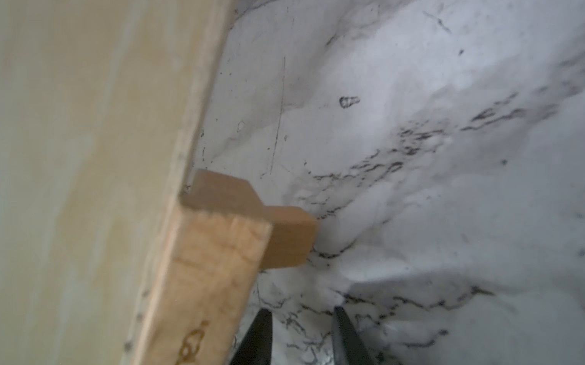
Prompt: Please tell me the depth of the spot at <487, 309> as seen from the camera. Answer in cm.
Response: 6.9 cm

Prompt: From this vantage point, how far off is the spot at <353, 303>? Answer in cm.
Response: 9.3 cm

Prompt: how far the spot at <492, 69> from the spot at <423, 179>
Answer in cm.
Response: 3.6 cm

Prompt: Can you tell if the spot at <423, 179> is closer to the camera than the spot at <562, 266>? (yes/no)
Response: no

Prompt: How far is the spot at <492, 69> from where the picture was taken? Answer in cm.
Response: 7.5 cm

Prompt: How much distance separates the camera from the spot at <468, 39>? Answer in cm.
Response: 7.9 cm

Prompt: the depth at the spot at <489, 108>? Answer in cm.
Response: 7.4 cm

